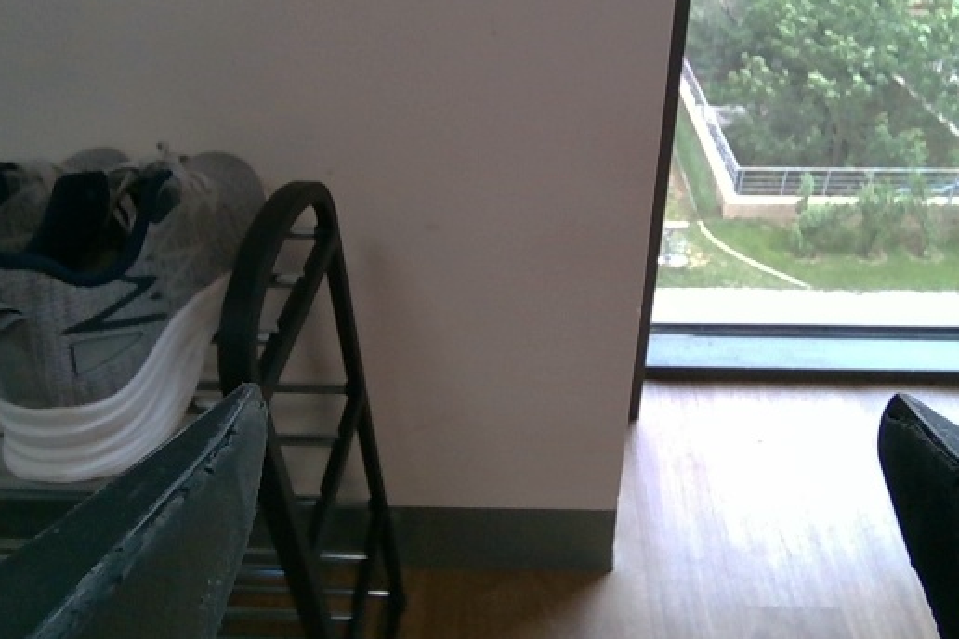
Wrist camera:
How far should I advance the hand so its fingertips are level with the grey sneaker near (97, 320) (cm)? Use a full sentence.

Moving straight along its axis, the tool tip reaches the level of the grey sneaker near (97, 320) after 21 cm.

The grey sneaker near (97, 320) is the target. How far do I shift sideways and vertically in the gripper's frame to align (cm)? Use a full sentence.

It's 20 cm left and 13 cm down in the gripper's frame.

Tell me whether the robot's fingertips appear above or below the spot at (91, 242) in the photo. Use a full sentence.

The robot's fingertips appear below the spot at (91, 242) in the photo.

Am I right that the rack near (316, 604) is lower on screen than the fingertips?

Yes.

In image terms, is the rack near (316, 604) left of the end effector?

yes

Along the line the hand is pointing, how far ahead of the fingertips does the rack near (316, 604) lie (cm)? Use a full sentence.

Counting only the direction the gripper points, the rack near (316, 604) is ahead of the jaw tips by 19 cm.

